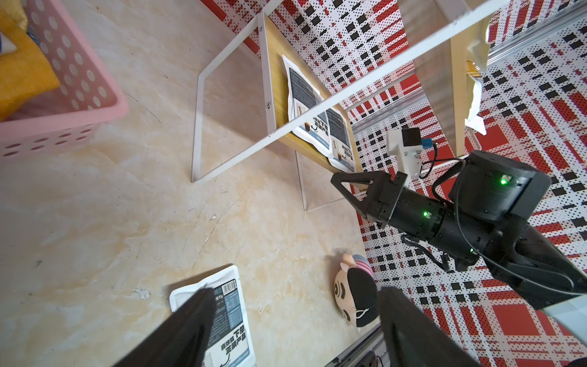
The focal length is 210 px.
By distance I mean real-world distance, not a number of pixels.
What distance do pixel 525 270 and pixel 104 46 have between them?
0.548 metres

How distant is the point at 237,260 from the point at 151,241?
4.80 inches

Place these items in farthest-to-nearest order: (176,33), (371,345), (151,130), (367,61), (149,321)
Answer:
(367,61) → (371,345) → (176,33) → (151,130) → (149,321)

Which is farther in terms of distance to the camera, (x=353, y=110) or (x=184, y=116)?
(x=353, y=110)

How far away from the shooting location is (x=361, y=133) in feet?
3.142

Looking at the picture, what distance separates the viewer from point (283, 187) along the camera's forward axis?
481mm

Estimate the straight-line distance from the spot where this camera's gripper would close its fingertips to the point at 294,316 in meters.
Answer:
0.334

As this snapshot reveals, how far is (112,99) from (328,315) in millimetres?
500

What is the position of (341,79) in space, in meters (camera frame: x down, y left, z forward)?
(-0.346, -0.166, 0.751)

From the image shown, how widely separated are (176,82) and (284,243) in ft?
1.085

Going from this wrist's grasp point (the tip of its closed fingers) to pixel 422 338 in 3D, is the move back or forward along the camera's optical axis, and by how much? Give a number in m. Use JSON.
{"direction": "back", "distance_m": 0.032}

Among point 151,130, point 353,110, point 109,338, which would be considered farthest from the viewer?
point 353,110

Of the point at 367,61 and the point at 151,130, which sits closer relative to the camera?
the point at 151,130

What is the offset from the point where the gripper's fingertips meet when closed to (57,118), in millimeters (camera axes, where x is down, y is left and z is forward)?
(-92, 169, 50)

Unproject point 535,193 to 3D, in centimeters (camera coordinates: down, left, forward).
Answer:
(1.1, -23.8, 20.5)

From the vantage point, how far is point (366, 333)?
1.875ft

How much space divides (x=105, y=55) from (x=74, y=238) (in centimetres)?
21.6

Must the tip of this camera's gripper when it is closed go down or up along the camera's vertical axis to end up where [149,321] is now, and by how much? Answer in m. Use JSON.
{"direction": "down", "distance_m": 0.086}

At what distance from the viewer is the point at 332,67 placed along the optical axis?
2.315 feet

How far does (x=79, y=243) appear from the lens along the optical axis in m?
0.193

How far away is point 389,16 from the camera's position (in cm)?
57.4

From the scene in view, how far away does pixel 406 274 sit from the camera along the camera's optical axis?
28.39 inches

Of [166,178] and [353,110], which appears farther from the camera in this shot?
[353,110]

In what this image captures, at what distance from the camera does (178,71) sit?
1.143 feet

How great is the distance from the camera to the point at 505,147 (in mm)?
644

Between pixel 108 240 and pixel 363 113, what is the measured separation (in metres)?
0.915

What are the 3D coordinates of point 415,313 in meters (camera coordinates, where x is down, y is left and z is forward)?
(0.044, -0.042, 0.073)
